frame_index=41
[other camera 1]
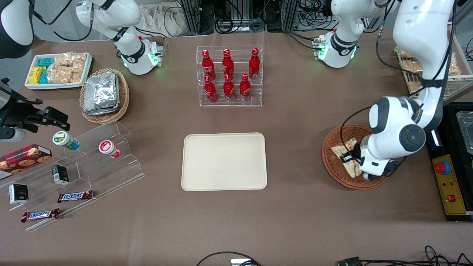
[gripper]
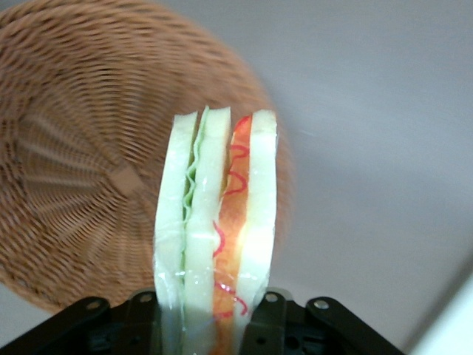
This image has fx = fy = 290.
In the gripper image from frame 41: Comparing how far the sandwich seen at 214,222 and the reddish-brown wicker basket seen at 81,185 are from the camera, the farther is the reddish-brown wicker basket.
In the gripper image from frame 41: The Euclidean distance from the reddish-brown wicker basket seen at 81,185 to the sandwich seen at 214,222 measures 22.3cm.
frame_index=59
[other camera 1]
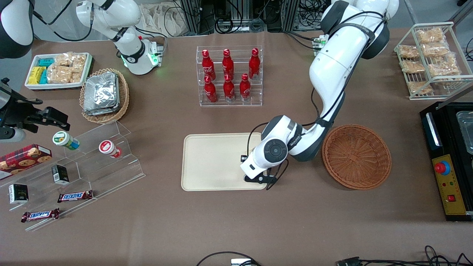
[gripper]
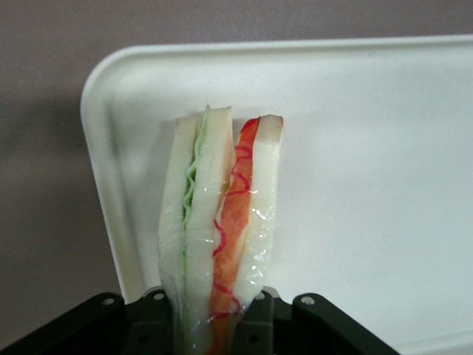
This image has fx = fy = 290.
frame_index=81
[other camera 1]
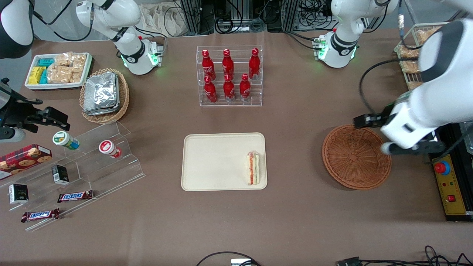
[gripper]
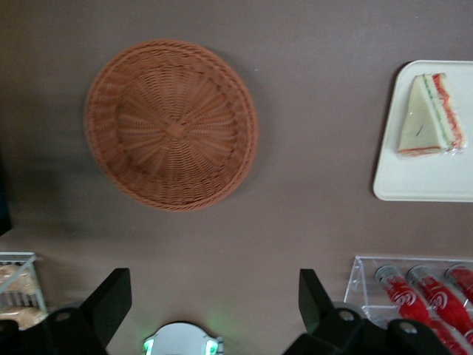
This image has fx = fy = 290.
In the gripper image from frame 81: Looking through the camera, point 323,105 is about 52.1cm away.
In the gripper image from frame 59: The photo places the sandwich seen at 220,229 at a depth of 11.1cm.
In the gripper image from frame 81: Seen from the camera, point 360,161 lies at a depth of 56.2cm.
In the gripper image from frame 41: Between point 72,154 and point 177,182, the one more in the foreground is point 177,182.
